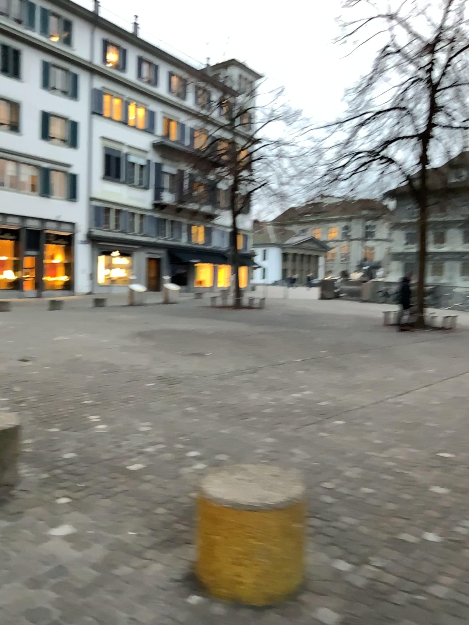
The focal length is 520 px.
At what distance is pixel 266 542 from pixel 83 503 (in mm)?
1433

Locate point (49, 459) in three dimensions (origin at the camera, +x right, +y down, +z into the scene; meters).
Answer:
(-1.31, 1.09, 3.69)

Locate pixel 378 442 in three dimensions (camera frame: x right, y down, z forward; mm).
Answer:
(1209, 1136, 4348)

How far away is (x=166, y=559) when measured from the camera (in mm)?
2477

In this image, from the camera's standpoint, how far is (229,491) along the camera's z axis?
230cm

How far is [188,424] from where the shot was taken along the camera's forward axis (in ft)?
15.2

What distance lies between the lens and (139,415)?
16.0 feet

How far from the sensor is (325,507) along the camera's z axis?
3.10 m

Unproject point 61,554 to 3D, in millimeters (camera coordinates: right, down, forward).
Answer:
(-828, 1193, 2504)

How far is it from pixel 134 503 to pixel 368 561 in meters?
1.36

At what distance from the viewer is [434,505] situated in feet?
10.4

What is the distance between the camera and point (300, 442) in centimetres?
429

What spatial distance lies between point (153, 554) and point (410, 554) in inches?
49.6

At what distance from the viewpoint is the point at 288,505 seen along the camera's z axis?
2.12 m

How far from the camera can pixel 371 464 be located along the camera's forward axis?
3.84 metres
